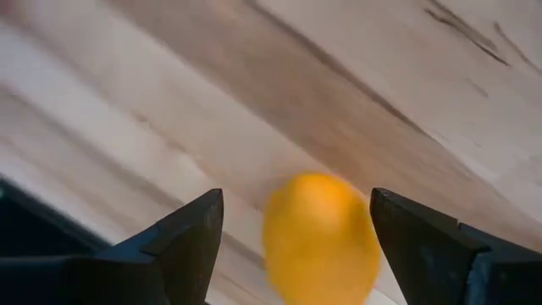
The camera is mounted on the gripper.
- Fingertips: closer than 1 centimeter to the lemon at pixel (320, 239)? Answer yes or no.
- No.
